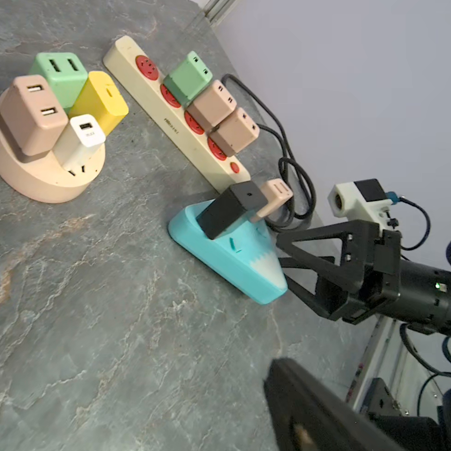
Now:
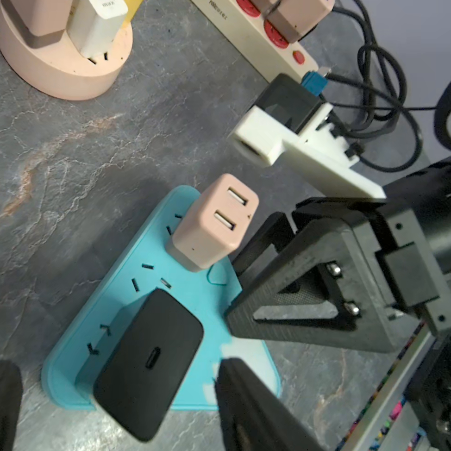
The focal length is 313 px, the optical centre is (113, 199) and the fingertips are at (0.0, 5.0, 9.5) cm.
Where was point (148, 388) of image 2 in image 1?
out of view
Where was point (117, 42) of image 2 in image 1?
[93, 158]
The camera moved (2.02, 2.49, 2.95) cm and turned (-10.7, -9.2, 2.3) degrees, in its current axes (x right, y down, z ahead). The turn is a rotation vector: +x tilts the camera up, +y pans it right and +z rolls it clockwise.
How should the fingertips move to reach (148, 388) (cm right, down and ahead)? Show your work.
In image 1: out of view, so can't triangulate
Depth: about 12.0 cm
Right of the camera: about 1.3 cm
Down from the camera: about 6.8 cm
Offset = (right, down, depth) - fingertips = (1.3, 6.8, 12.0) - (0.0, 5.0, 9.5) = (1.3, 1.8, 2.5) cm
Would the fingertips close on that exact spot? no
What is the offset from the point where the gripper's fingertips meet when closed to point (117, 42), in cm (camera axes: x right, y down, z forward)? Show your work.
In image 1: (93, 158)
Lens distortion: small, but non-square pixels can throw off triangulation
Depth: about 23.6 cm
Right of the camera: about 0.3 cm
Down from the camera: about -11.1 cm
Offset = (right, down, depth) - fingertips = (0.3, -11.1, 23.6) - (0.0, 5.0, 9.5) = (0.3, -16.1, 14.1) cm
Would the fingertips close on that exact spot? no
